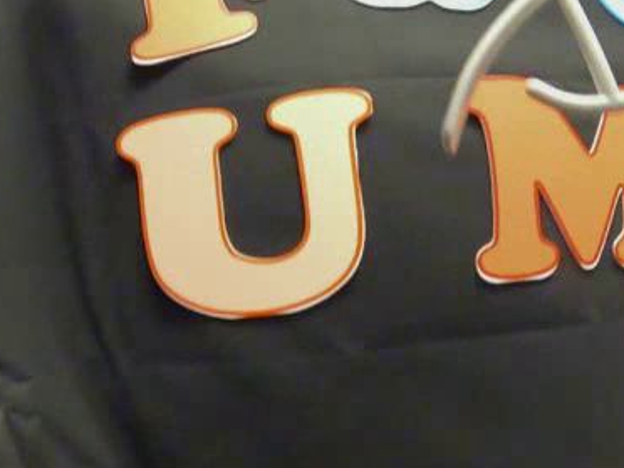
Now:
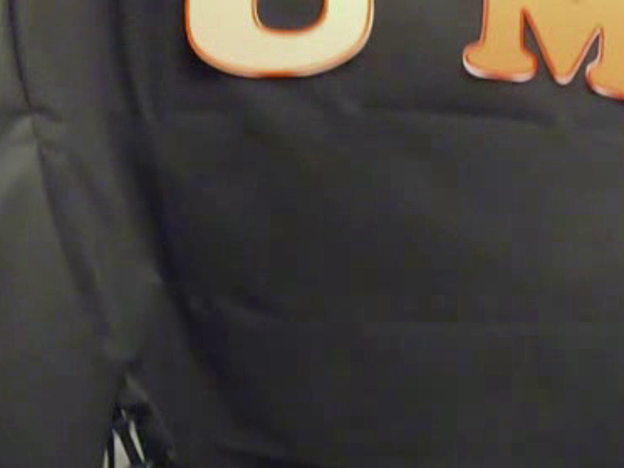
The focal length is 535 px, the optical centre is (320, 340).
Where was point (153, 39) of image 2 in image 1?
[114, 262]
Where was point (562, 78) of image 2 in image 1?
[589, 263]
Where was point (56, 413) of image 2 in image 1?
out of view
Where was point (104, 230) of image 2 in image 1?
out of view
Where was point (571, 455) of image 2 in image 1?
out of view
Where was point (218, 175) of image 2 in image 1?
[212, 431]
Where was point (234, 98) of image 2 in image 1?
[217, 344]
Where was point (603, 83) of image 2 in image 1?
out of view
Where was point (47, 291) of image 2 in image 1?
out of view
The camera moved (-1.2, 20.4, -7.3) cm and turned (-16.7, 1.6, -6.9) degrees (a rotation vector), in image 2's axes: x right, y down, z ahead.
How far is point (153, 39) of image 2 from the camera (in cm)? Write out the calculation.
In image 1: (114, 262)
Lens distortion: too large to triangulate
Depth by eye ≈ 68.8 cm
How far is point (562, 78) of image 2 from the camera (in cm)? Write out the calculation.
In image 1: (589, 263)
Lens distortion: too large to triangulate
Depth by eye ≈ 69.1 cm
